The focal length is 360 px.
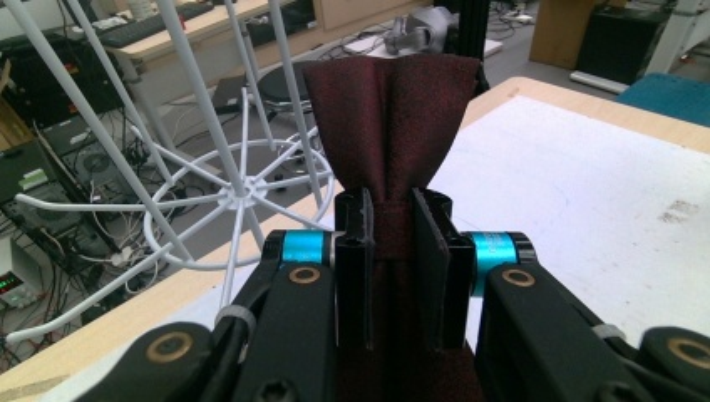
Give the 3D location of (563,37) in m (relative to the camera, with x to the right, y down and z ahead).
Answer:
(1.230, -0.967, 2.132)

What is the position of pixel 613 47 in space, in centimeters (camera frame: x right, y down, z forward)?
(137.5, -81.7, 191.8)

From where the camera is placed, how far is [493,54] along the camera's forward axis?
254.1 cm

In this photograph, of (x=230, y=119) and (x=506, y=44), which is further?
(x=506, y=44)

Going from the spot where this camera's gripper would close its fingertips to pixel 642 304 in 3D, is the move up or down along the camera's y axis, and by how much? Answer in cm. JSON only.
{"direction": "down", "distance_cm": 9.1}

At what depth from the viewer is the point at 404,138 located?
0.368 feet

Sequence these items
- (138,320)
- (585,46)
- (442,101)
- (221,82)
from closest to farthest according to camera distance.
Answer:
(442,101)
(138,320)
(585,46)
(221,82)

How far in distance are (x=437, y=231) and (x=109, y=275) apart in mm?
1597

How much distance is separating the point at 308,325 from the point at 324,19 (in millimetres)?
3251

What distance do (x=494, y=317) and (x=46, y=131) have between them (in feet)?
6.256

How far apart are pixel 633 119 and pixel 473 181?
32.9 centimetres

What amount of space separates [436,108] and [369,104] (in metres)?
0.021

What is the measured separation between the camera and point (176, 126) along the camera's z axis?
7.167ft

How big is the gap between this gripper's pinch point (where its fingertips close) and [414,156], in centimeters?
2.3

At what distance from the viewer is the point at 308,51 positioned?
9.863ft

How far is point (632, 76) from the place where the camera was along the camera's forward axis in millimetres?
1897

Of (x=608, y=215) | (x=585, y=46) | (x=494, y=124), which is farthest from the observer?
(x=585, y=46)

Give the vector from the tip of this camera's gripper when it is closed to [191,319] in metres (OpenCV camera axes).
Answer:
(-0.180, 0.115, 0.263)

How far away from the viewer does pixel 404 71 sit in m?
0.109

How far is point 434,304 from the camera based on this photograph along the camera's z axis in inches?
3.26

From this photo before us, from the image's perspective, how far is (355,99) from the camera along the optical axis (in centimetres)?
10.8

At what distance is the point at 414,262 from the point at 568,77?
8.234 feet

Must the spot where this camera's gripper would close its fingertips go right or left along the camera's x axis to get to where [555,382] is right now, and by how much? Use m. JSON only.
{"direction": "right", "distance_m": 0.017}

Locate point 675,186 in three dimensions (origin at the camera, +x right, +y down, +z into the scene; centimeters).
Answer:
(40.5, -1.8, 45.6)

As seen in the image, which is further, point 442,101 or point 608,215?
point 608,215

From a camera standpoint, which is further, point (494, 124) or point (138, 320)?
point (494, 124)

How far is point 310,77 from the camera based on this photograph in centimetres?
11.0
